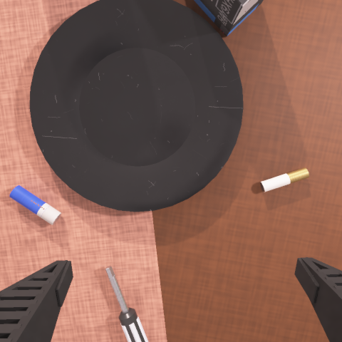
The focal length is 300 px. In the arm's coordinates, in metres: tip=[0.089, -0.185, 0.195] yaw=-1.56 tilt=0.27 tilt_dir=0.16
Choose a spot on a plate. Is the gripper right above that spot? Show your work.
Plate: pixel (136, 103)
Going straight down, the gripper lands at: (177, 197)
Gap right in the image ≈ -0.039 m
Gap up in the image ≈ 0.088 m
Image right, in the arm's axes = (cos(yaw), sin(yaw)) = (cos(-1.56), sin(-1.56)) = (0.011, -1.000)
Image up, in the arm's axes = (-sin(yaw), cos(yaw)) = (1.000, 0.011)
Move = gap right × image right + gap up × image up = -0.039 × (0.011, -1.000) + 0.088 × (1.000, 0.011) = (0.088, 0.040) m
Goal = tip + move = (0.089, -0.185) + (0.088, 0.040) = (0.177, -0.145) m
Distance to move = √(0.088² + 0.040²) = 0.097 m
Lined up (within 0.02 m)? 0.097 ≥ 0.02, so no
